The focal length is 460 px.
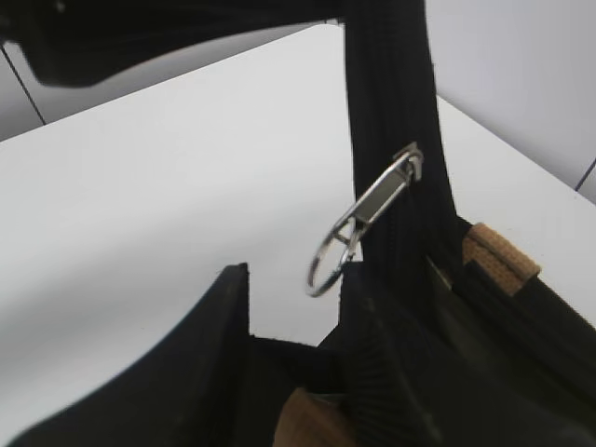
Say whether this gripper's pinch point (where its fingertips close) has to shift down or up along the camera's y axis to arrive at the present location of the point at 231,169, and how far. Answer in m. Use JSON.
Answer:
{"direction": "up", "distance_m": 0.065}

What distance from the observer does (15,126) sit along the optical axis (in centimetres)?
57.8

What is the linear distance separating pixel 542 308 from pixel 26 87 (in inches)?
23.32

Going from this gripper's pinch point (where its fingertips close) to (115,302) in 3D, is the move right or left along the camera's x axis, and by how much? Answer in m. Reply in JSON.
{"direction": "left", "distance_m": 0.159}

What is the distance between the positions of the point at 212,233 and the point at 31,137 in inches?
10.34

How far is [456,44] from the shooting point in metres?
0.53

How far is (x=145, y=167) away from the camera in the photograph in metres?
0.50

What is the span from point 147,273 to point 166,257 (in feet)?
0.07

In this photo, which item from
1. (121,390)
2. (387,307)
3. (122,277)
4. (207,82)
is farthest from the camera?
(207,82)

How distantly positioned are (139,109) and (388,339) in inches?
20.91

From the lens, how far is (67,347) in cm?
37.7

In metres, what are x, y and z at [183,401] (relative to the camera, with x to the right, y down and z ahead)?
(-0.016, 0.027, 0.064)

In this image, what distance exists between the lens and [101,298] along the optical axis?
0.40 m

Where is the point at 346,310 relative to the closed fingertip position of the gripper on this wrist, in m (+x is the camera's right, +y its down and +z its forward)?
(0.012, -0.001, -0.014)

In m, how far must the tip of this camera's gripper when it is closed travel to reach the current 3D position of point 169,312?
0.30

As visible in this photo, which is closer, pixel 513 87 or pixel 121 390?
pixel 121 390

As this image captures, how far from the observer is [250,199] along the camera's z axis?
466 mm

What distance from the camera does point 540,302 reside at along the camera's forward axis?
0.15m

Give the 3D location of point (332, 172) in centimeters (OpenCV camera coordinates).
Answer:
(3.5, -3.6, 48.8)

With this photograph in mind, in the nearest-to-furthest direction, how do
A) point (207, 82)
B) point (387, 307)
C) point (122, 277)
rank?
1. point (387, 307)
2. point (122, 277)
3. point (207, 82)

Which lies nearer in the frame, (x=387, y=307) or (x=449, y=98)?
(x=387, y=307)

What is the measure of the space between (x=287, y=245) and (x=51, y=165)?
0.28 metres

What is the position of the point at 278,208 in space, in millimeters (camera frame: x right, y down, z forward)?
(-21, 1, 459)

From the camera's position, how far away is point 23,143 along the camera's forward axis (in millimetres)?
523

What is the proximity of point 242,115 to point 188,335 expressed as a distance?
476mm

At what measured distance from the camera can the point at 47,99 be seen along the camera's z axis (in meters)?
0.57
